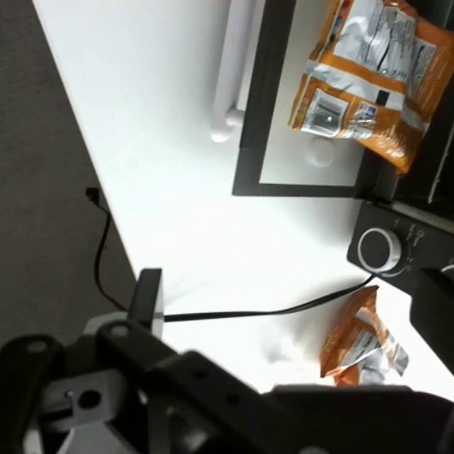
The barcode at (326, 108) has a width of 3 centimeters.
